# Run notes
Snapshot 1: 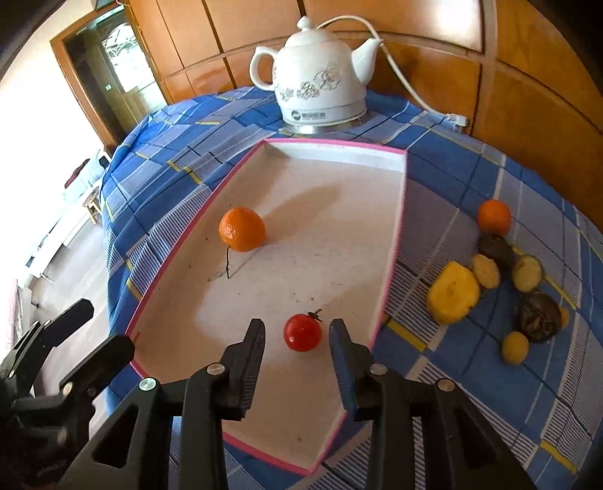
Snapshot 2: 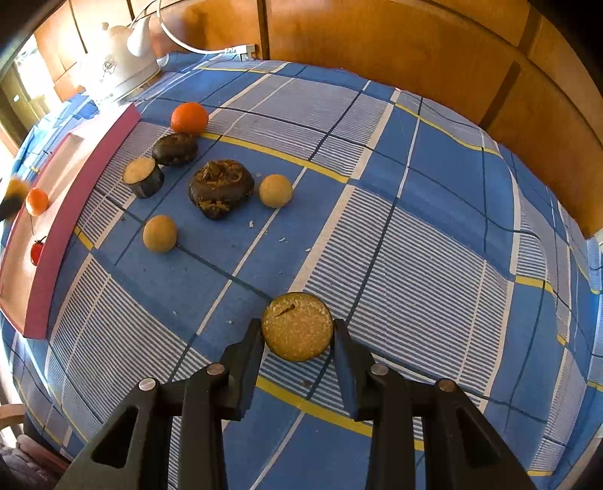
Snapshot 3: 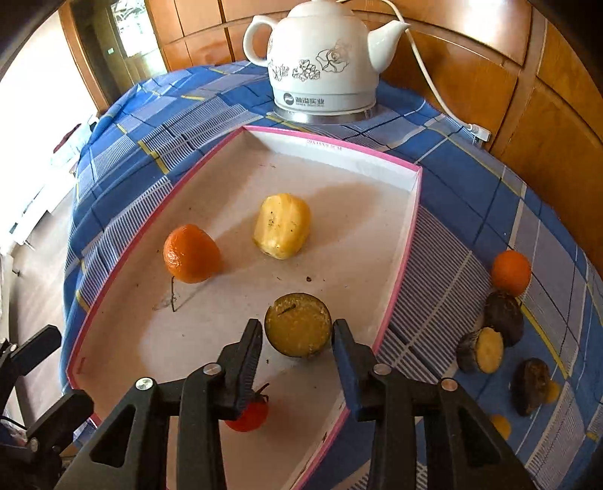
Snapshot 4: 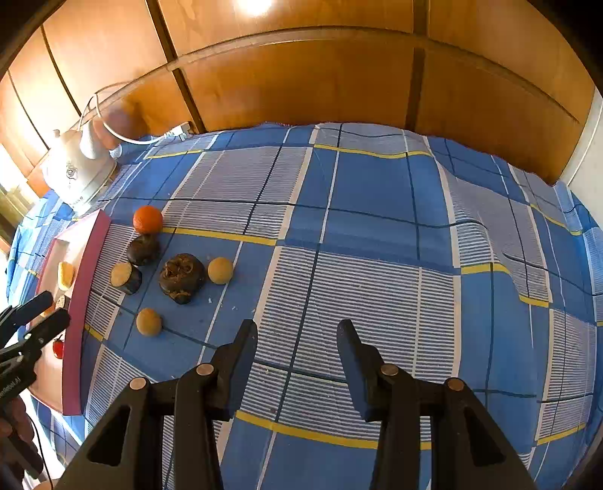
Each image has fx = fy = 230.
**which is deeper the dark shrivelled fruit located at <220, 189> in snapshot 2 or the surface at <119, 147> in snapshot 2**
the surface at <119, 147> in snapshot 2

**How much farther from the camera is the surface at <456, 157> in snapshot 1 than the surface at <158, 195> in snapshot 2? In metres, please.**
0.076m

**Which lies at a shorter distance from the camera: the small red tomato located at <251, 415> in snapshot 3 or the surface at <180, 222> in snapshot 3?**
the small red tomato located at <251, 415> in snapshot 3

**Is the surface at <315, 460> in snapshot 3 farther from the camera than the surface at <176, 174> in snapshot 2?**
nope

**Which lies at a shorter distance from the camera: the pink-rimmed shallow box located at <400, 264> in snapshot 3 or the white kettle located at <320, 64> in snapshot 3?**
the pink-rimmed shallow box

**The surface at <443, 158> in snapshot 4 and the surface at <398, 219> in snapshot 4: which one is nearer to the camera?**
the surface at <398, 219> in snapshot 4

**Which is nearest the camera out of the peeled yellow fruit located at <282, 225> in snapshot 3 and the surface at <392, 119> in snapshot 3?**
the peeled yellow fruit located at <282, 225> in snapshot 3

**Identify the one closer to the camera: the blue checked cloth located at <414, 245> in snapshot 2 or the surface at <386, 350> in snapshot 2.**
the surface at <386, 350> in snapshot 2

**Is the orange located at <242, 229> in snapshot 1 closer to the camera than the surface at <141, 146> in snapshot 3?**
yep

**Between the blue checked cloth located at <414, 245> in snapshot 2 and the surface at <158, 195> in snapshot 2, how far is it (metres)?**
0.214m

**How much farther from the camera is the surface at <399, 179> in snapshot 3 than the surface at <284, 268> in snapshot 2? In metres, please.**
0.030m

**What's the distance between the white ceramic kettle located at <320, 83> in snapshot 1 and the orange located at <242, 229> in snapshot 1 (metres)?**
0.245m

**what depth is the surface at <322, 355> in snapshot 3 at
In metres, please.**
0.134m

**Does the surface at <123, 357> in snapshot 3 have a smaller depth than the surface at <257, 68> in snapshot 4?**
yep

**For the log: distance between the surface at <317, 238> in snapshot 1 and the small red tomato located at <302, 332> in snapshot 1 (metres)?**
0.095m

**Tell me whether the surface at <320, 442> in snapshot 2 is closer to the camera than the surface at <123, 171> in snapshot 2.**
yep

